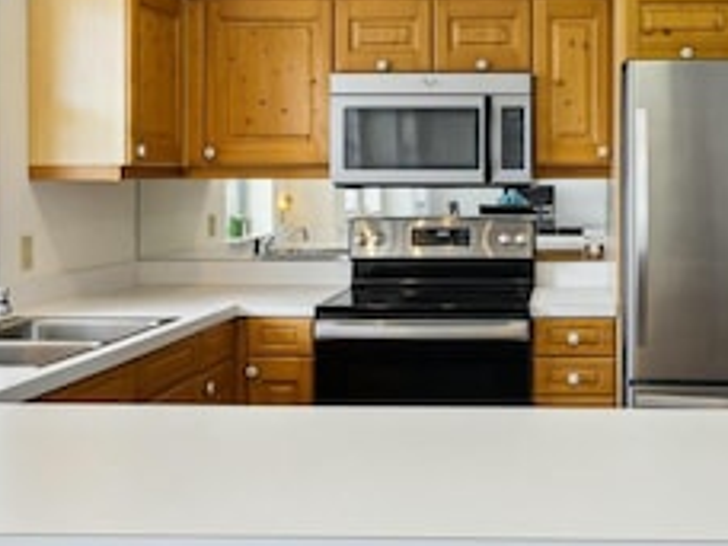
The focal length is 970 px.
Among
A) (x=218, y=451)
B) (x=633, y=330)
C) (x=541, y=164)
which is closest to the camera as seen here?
(x=218, y=451)

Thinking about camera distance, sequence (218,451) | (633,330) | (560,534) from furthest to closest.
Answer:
(633,330) → (218,451) → (560,534)

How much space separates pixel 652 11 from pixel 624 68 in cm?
28

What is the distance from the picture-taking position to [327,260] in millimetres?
4238

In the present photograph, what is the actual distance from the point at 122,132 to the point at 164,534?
2502 millimetres

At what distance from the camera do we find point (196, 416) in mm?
1840

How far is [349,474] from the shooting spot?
145 cm

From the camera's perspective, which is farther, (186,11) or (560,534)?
(186,11)

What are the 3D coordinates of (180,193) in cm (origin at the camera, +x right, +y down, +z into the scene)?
(-75, -35, 435)

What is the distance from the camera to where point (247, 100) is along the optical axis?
4.01 m

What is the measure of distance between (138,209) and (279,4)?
1064 mm

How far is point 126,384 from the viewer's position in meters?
2.86

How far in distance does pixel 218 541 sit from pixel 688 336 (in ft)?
7.21

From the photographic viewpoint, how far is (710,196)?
9.85 feet

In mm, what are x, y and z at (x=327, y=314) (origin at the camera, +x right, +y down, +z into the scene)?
(-109, 140, 3634)

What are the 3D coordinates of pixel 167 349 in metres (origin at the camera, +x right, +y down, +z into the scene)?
(-0.56, 0.22, 3.13)

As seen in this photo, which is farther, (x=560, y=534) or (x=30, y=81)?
(x=30, y=81)

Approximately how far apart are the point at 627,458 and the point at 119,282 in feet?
9.99

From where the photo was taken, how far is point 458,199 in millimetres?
4047

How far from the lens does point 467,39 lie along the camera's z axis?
12.4 ft

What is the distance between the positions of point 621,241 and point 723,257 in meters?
0.42

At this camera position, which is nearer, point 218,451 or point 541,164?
point 218,451

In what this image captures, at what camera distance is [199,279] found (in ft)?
14.2
